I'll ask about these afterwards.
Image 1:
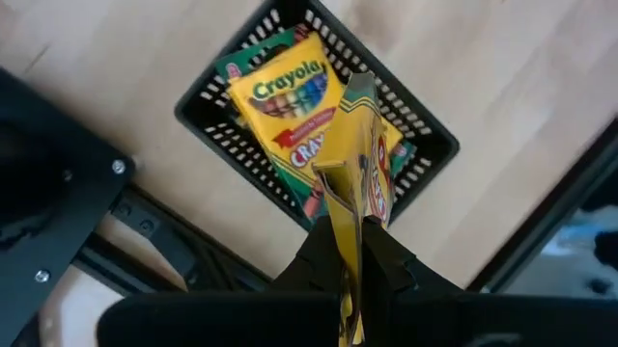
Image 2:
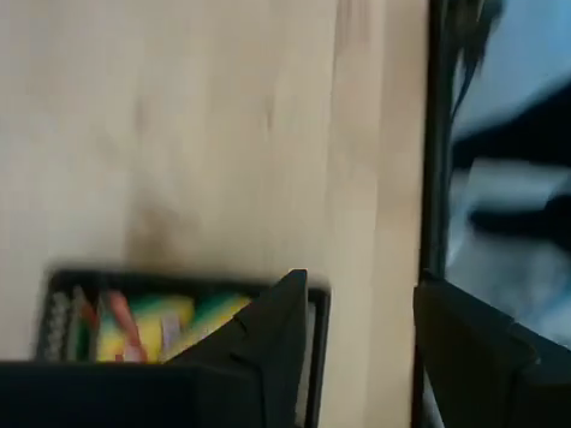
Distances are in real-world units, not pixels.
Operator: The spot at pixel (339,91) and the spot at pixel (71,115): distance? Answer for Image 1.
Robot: Approximately 0.210 m
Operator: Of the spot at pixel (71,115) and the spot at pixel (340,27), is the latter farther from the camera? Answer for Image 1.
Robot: No
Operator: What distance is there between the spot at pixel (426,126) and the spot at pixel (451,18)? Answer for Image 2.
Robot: Approximately 0.110 m
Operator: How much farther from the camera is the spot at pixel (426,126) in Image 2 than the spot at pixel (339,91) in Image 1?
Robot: 0.146 m
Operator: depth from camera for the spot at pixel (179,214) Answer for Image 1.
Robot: Approximately 0.261 m
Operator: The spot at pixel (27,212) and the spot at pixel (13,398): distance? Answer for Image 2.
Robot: Approximately 0.250 m
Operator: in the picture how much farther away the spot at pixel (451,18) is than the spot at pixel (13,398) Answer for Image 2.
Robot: Approximately 0.323 m
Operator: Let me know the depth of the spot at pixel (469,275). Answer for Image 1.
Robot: Approximately 0.287 m
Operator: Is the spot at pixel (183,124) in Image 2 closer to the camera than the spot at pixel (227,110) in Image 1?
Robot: No
